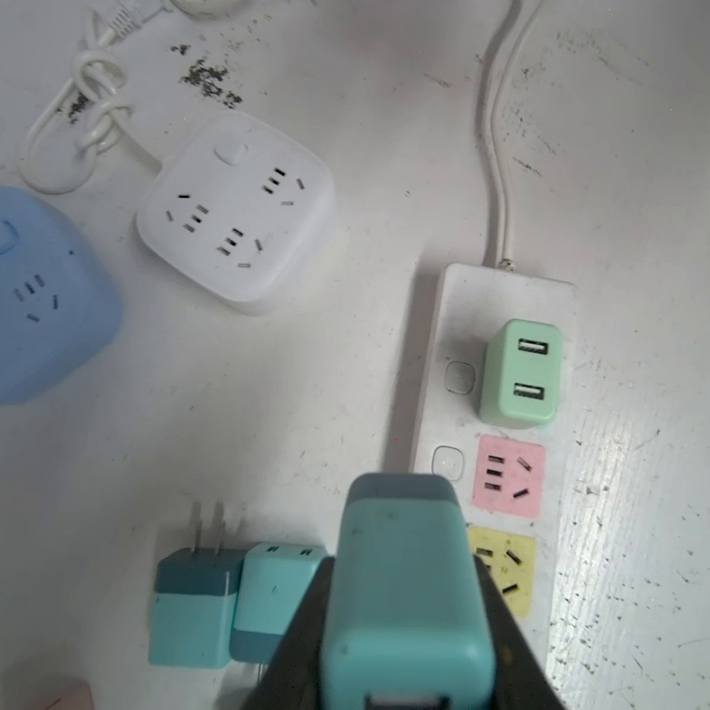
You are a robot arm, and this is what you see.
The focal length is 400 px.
Input: Which is nearer the right edge of the frame, the teal plug or the green adapter?
A. the green adapter
B. the teal plug
Output: A. the green adapter
Input: Suppose the image were accidentally flipped horizontally. Would the green adapter then show up to the left or right of the white cube at x=237, y=209?
A. right
B. left
Output: B. left
Input: Sorting objects by depth in ascending order, with depth measured from the camera, which comes last, the teal plug or the power strip?
A. the power strip
B. the teal plug
Output: A. the power strip
Input: Listing them right to left as the camera sees them, which should I name first, the white cube at x=237, y=209 or the teal plug?
A. the white cube
B. the teal plug
Output: B. the teal plug
Input: With y growing downward, would a filter keeping objects whose y is greater than the y of the teal plug keep the green adapter?
A. no
B. yes
Output: A. no
Input: If air were blown at the power strip from the outside inward toward the photo's middle, which way would the power strip be pushed, left or right?
A. left
B. right
Output: A. left
